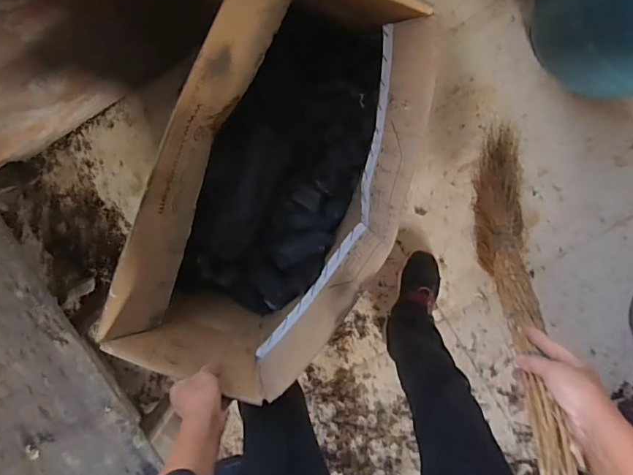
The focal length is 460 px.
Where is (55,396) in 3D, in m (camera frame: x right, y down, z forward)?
(-0.413, 0.245, 0.730)

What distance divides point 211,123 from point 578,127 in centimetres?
83.9

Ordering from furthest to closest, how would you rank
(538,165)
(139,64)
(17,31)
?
(538,165), (139,64), (17,31)

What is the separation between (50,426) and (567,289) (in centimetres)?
108.4

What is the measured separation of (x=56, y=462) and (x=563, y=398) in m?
0.723

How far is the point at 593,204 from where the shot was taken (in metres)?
1.097

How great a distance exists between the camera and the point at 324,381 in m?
1.167

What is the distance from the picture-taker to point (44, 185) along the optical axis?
3.251 feet

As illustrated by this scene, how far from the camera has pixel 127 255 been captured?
571 millimetres

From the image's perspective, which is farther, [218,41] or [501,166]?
[501,166]

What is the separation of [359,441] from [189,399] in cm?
72.1

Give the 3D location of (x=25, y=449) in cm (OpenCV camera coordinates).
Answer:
(-45.5, 32.4, 73.0)

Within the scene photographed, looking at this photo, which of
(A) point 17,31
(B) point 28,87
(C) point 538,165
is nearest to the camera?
(A) point 17,31

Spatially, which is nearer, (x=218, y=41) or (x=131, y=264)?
(x=218, y=41)

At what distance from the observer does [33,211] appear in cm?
100.3

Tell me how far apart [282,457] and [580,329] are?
0.831m

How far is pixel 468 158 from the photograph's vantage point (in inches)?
41.57

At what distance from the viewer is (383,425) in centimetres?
119.0

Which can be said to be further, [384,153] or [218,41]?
[384,153]

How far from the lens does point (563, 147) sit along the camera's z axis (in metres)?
1.057

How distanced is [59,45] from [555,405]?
77.2 cm

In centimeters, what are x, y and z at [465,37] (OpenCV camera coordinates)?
(32.2, -44.1, 98.9)

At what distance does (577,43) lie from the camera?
2.604ft
